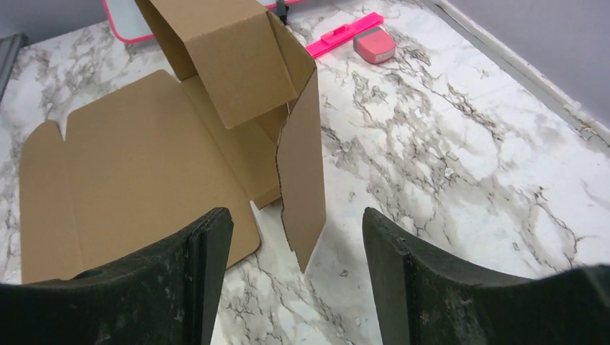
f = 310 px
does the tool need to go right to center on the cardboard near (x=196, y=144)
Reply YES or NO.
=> NO
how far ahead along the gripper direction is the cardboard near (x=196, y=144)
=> 8.0 in
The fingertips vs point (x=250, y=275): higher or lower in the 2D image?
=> higher
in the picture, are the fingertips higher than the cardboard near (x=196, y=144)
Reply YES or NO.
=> NO
